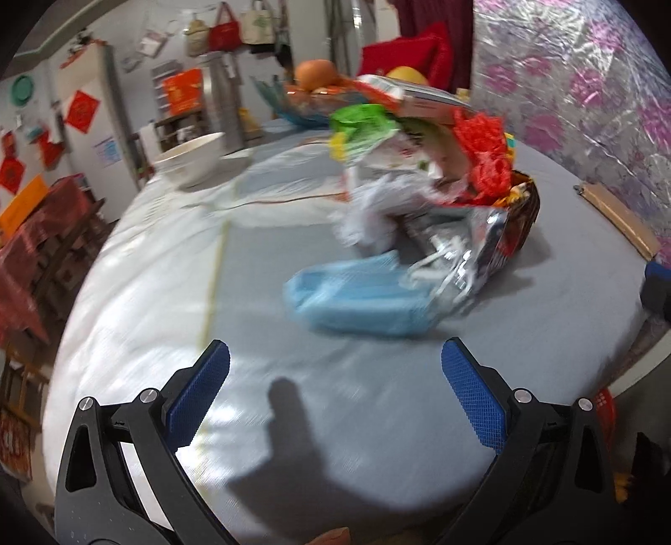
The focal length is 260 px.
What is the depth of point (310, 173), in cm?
30.8
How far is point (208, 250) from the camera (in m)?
0.216
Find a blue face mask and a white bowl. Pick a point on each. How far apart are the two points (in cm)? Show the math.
Blue face mask: at (357, 296), depth ≈ 12.9 cm
White bowl: at (192, 161), depth ≈ 29.1 cm
Difference across the image ≈ 26.2 cm
Depth difference = 29.1 − 12.9 = 16.2 cm
Straight-line distance = √(difference across the image² + depth difference²) = √(26.2² + 16.2²) = 30.8 cm
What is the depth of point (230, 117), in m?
0.393
